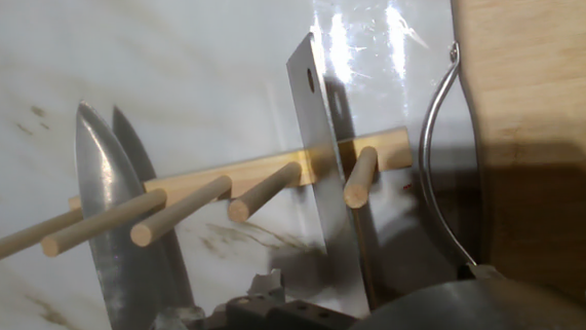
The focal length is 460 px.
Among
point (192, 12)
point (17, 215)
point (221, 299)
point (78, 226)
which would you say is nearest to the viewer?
point (78, 226)

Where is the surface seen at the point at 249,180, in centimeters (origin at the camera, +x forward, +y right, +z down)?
(26.4, -2.5, 0.9)

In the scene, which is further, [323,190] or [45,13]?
[45,13]

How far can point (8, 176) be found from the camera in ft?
1.041

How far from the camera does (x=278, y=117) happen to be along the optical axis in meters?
0.275

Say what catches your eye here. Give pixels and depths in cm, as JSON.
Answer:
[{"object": "pegs", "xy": [259, 188], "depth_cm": 18.7}, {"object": "cleaver blade", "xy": [326, 146], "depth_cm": 18.8}]

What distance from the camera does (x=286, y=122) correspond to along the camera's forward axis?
10.80 inches

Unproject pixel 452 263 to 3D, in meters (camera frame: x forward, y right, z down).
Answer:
(0.265, 0.090, 0.056)

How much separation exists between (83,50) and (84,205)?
10.3 centimetres

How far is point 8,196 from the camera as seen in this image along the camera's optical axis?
1.048 ft

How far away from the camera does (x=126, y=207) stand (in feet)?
0.777

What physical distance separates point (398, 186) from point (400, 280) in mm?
56

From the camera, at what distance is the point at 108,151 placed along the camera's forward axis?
10.19 inches

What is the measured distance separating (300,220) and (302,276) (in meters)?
0.035

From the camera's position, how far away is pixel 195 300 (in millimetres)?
303

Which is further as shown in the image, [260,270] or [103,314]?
[103,314]

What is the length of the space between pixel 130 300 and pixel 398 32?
0.213m

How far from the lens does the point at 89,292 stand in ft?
1.040
